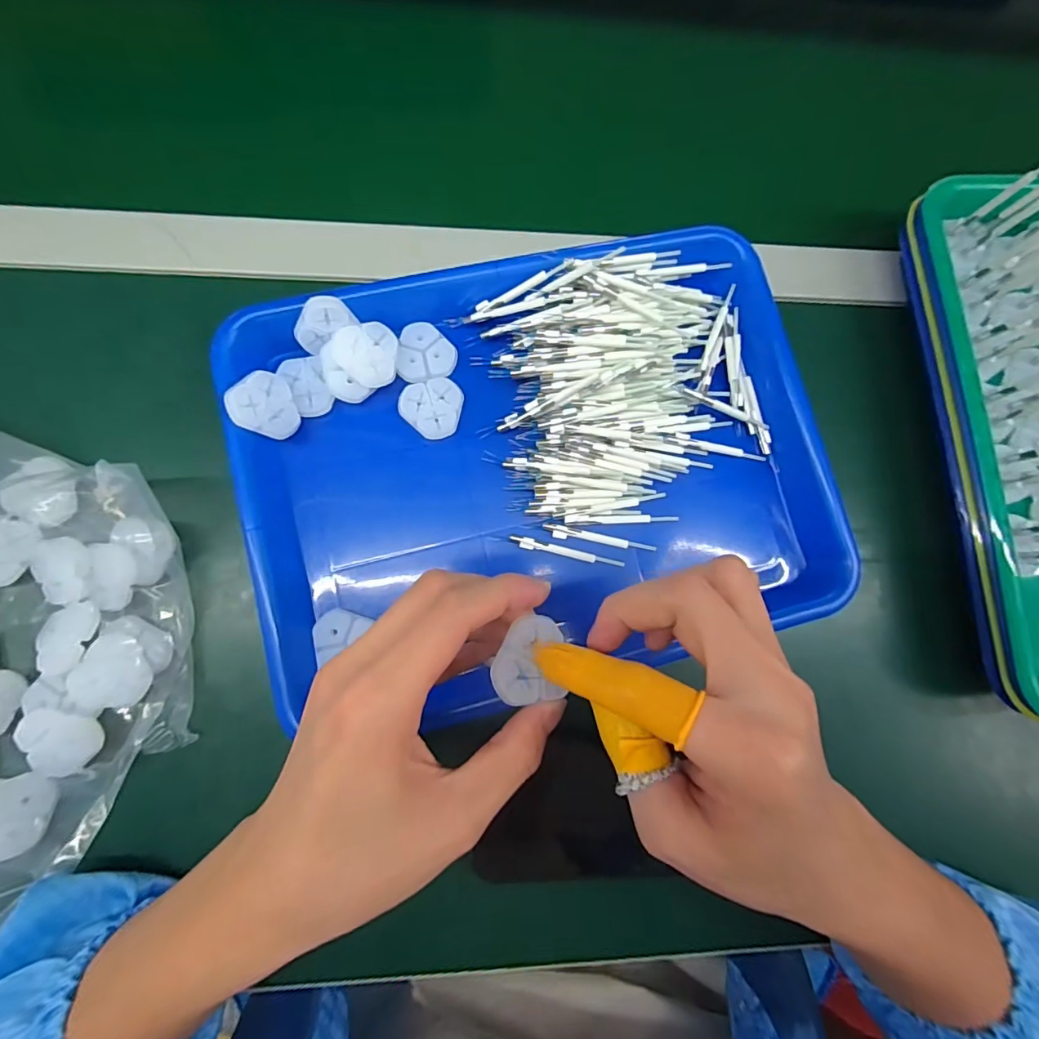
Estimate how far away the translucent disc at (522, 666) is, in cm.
21.0
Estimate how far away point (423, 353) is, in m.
0.298
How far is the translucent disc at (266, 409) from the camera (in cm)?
27.4
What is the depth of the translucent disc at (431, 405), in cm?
29.9
